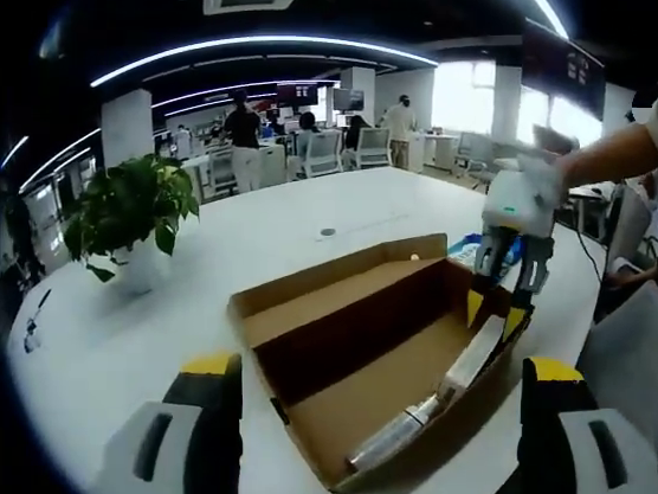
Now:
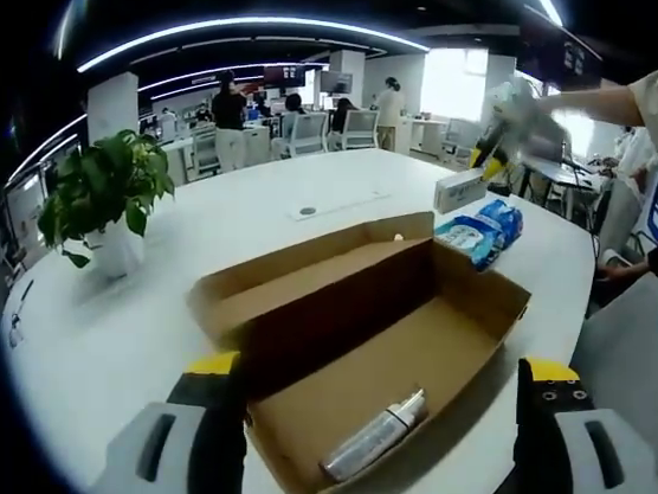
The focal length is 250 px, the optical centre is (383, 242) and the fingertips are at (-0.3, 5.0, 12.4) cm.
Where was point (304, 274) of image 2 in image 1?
[329, 291]
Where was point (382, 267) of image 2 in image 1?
[401, 285]
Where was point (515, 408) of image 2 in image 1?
[519, 408]
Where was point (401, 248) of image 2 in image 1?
[418, 267]
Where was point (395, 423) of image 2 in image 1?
[413, 423]
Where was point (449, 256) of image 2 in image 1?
[461, 274]
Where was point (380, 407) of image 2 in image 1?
[399, 409]
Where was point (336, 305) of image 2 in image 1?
[360, 319]
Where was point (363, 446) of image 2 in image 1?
[385, 442]
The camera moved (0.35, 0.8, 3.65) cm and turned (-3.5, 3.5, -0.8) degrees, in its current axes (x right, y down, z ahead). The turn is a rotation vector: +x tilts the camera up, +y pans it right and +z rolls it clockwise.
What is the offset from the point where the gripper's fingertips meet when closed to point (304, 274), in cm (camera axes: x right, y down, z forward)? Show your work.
In image 1: (329, 291)
Lens distortion: small
Corrected for the turn = (329, 291) rotated by (3.5, -3.5, 0.8) degrees = (313, 275)
Shift in x = 313 - 304 = 9 px, too small to triangulate
Depth ≈ 32.5 cm
Right of the camera ≈ -10.6 cm
Down from the camera ≈ 4.2 cm
Offset = (right, down, depth) - fingertips = (-10.6, 4.2, 32.5) - (-0.3, 5.0, 12.4) = (-10.3, -0.8, 20.1) cm
Between the fingers? no
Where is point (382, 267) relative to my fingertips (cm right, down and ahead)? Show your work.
In image 1: (401, 285)
Lens distortion: small
Corrected for the turn = (401, 285) rotated by (3.5, -3.5, 0.8) degrees = (385, 269)
Shift in x = 385 - 382 = 3 px, too small to triangulate
Depth ≈ 28.3 cm
Right of the camera ≈ 0.0 cm
Down from the camera ≈ 2.7 cm
Offset = (right, down, depth) - fingertips = (0.0, 2.7, 28.3) - (-0.3, 5.0, 12.4) = (0.3, -2.3, 15.9) cm
Between the fingers? no
